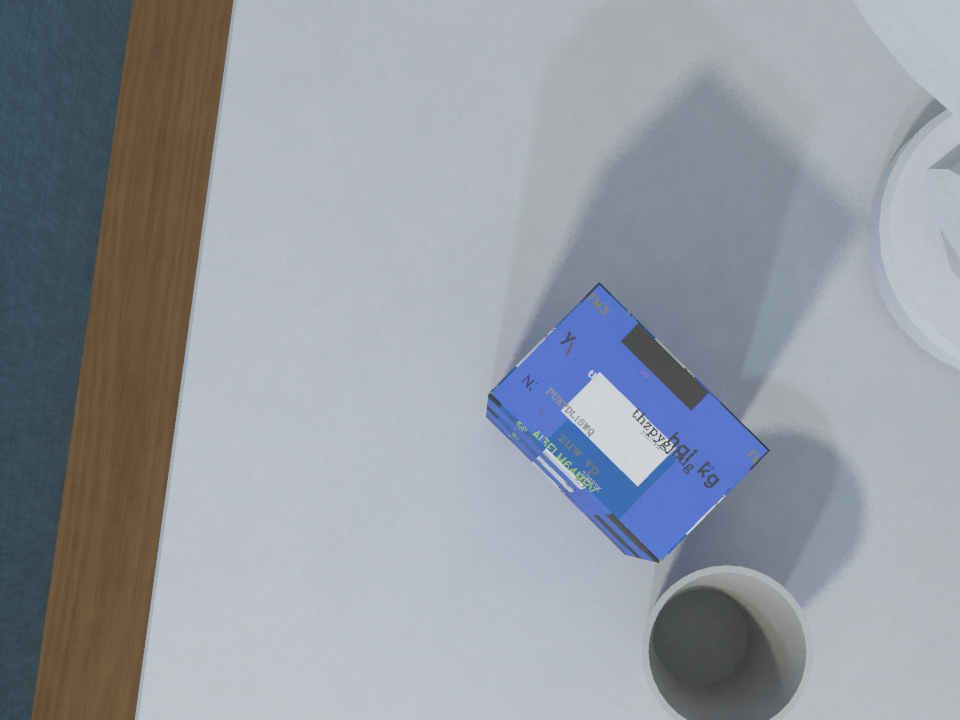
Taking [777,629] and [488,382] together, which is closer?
[777,629]

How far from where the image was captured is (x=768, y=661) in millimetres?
937

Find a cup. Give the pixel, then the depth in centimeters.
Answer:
[727,647], 98.2 centimeters

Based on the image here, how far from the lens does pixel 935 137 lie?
970 millimetres

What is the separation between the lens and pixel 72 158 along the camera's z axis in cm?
157.7

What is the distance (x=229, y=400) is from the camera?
39.17 inches

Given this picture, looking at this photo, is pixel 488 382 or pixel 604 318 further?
pixel 488 382

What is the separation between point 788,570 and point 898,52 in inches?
12.35

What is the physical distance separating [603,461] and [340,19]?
0.313 meters

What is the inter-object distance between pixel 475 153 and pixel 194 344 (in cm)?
16.6

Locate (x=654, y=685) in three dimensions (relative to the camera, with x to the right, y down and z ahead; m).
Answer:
(0.075, 0.139, 0.876)

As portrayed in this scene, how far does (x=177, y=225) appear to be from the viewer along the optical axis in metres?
1.719

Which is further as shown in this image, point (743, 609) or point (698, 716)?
point (743, 609)

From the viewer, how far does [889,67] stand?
1.008m

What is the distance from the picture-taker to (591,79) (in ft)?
3.305

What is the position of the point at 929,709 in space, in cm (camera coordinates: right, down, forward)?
(21.6, 16.8, 98.4)

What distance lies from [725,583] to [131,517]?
0.866 m

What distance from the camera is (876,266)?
98.6 cm
